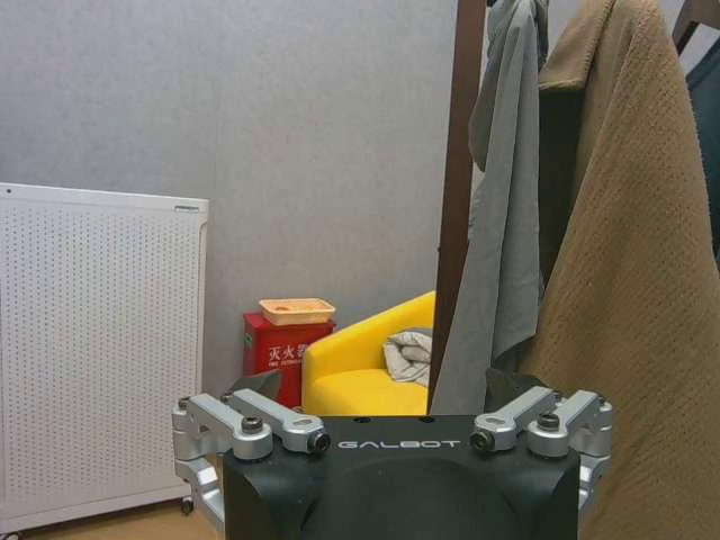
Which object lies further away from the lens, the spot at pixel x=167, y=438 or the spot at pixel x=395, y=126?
spot at pixel x=395, y=126
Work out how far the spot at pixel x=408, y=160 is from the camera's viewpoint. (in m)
2.15
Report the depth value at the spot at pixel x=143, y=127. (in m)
1.59
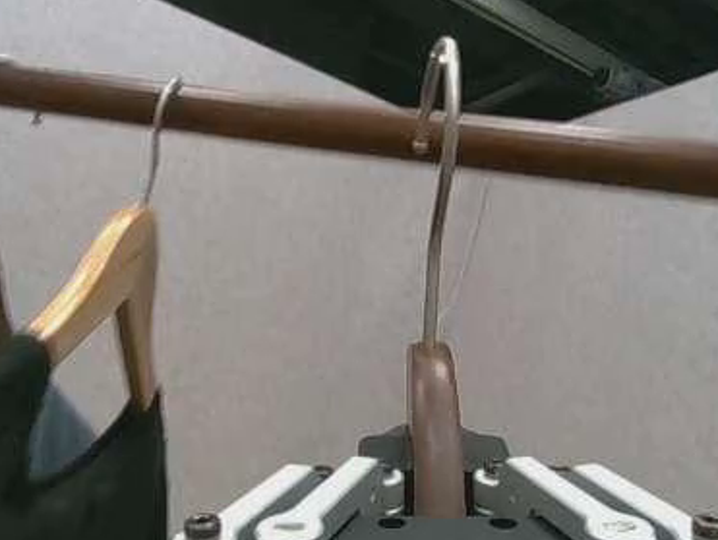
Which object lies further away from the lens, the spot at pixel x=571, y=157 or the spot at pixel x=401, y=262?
spot at pixel x=401, y=262
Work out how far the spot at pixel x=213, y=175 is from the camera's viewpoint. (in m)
2.02
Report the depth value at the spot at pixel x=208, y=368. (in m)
2.00
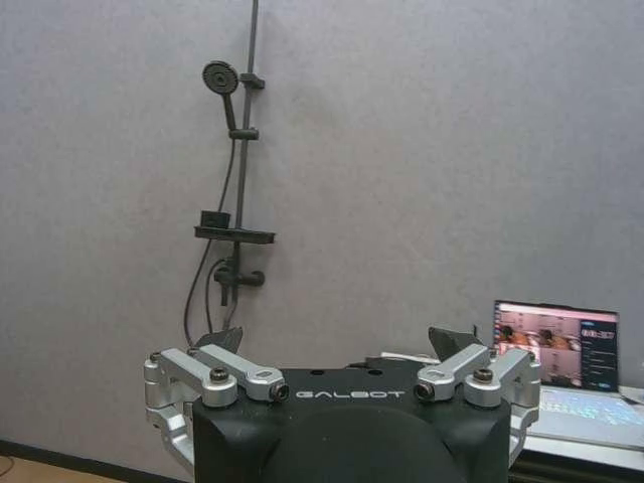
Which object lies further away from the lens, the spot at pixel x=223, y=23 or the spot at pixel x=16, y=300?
spot at pixel x=16, y=300
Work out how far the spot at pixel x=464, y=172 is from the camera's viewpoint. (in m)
1.31
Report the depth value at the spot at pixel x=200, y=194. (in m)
1.50
